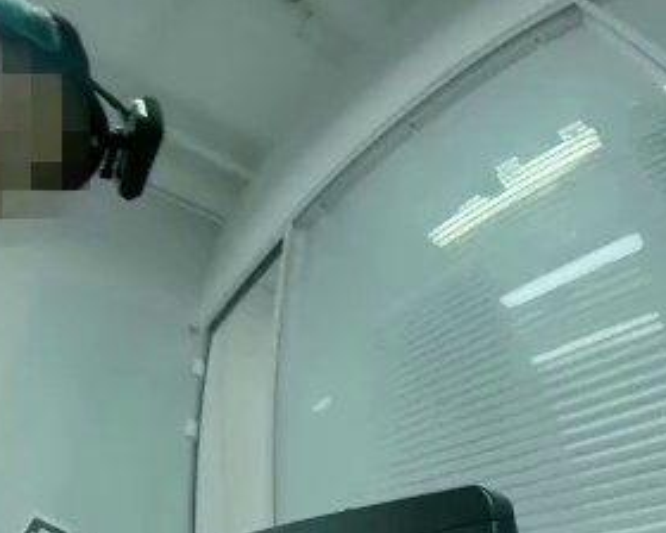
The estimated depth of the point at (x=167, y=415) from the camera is 67 inches.
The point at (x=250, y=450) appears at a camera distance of 47 inches.
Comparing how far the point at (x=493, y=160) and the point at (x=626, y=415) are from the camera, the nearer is the point at (x=626, y=415).
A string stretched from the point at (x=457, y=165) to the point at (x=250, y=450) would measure 44 inches.
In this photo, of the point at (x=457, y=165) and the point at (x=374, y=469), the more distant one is the point at (x=457, y=165).
